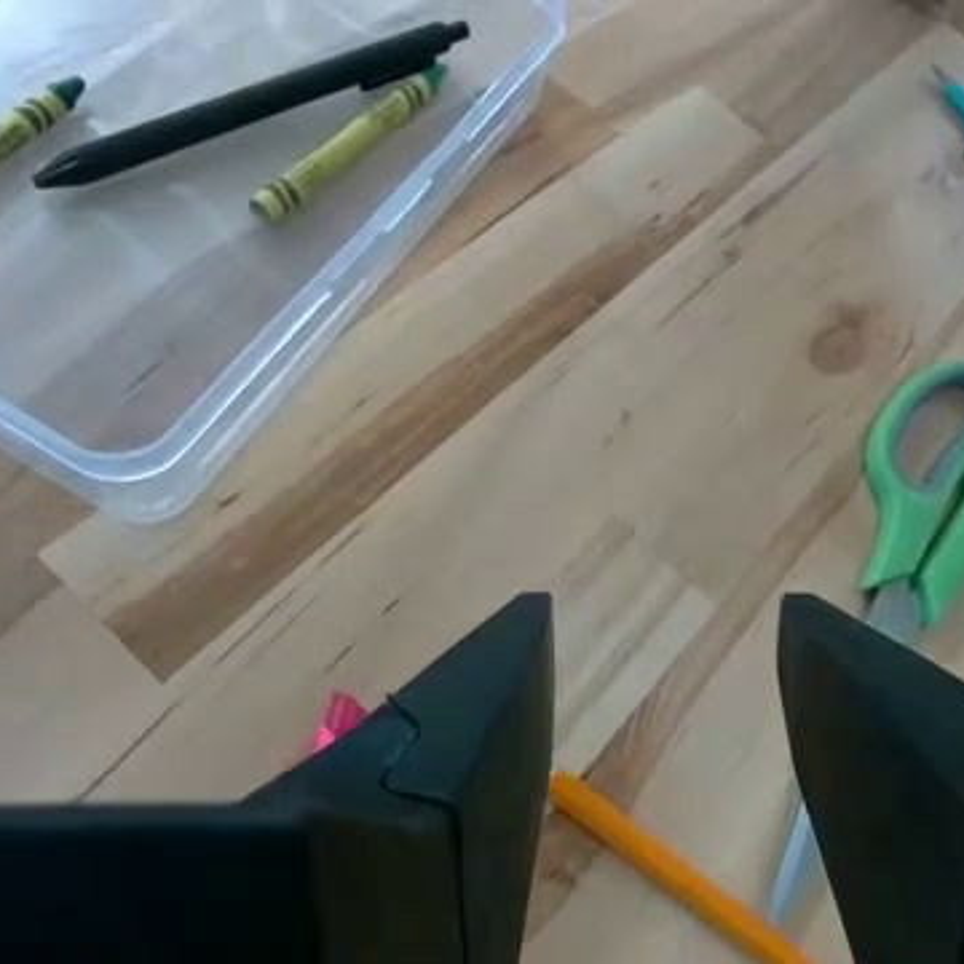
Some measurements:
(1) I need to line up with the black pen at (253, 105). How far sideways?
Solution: Around 4.6 inches left.
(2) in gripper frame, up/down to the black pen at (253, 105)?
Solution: 3.0 inches up relative to the gripper axis.
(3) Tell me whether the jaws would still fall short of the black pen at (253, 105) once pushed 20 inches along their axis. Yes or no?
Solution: no
